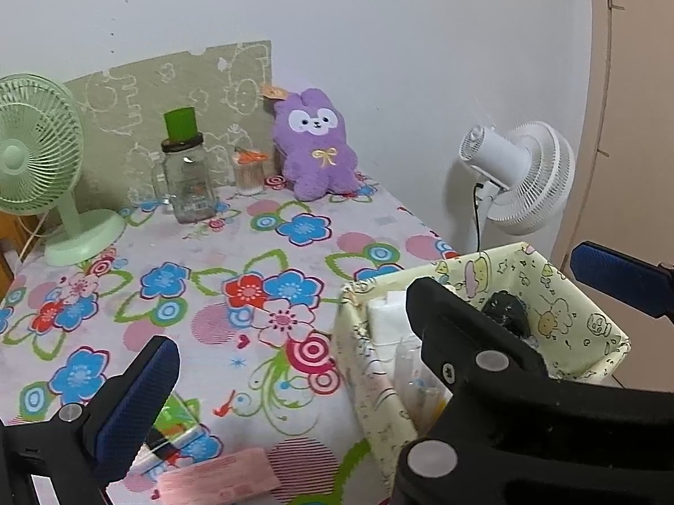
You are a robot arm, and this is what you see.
Input: Picture this frame reflected across its horizontal center line. On which side of the green lid, right or left, does the purple plush land?
Output: right
Input: If the photo were rotated 180 degrees, which side of the green lid would the purple plush be on, left or right?
Output: left
Input: Standing equally far from each, which of the purple plush or the pink paper slip would call for the shorter focal length to fill the shot?
Output: the purple plush
Input: Suppose a depth sensor's output is colored so far things are bright and near things are dark. Which of the purple plush or the pink paper slip shows up brighter?
Output: the purple plush
Input: If you swept your eyes down from the top edge of the picture, which of the pink paper slip or the green lid would you come to first?
Output: the green lid
Input: If the camera faces along -z, as in OpenGL, which would have the larger z coordinate, the pink paper slip or the purple plush?
Output: the pink paper slip
